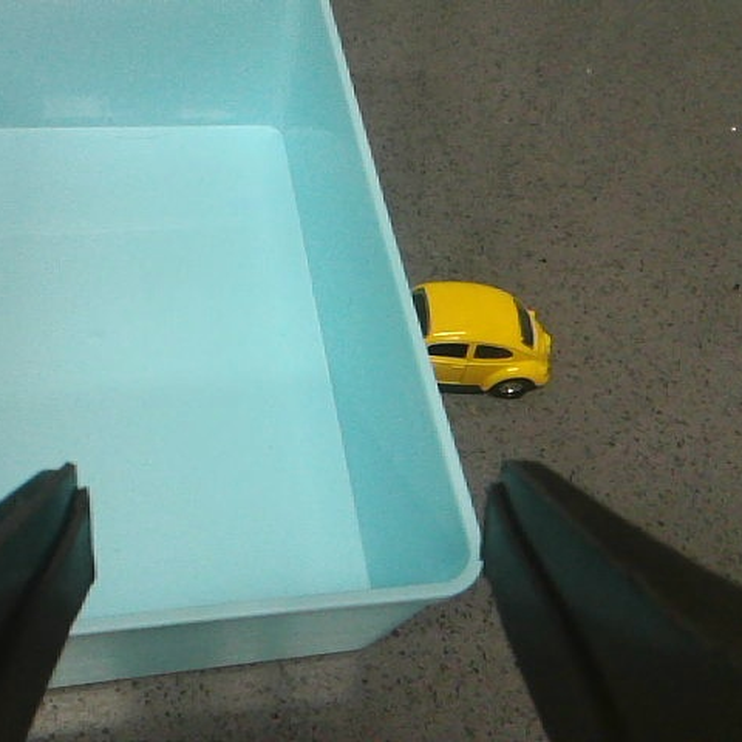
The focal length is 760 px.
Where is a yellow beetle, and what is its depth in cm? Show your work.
Location: (489, 343)
Edge pixels: (478, 388), (484, 285)
Apparent size = √((484 - 478)² + (388 - 285)²) = 103 px
True size ≈ 4.8 cm
Distance from the camera = focal length · true size / apparent size = 760 · 4.8 / 103 = 35.4 cm
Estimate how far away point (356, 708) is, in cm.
27.8
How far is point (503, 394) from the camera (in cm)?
35.8
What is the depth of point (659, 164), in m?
0.467
